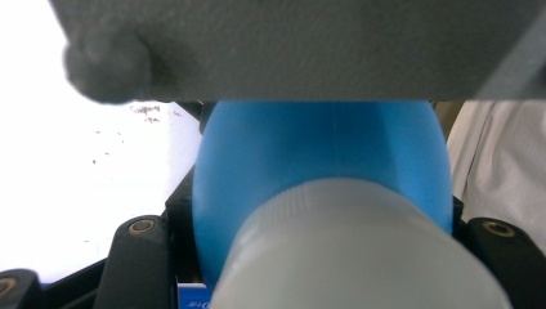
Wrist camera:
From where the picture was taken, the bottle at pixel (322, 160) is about 68mm away.
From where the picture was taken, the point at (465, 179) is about 362mm away.
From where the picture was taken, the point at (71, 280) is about 75mm away.
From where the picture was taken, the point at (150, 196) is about 299mm away.
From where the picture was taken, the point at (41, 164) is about 290mm away.
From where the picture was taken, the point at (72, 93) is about 276mm away.
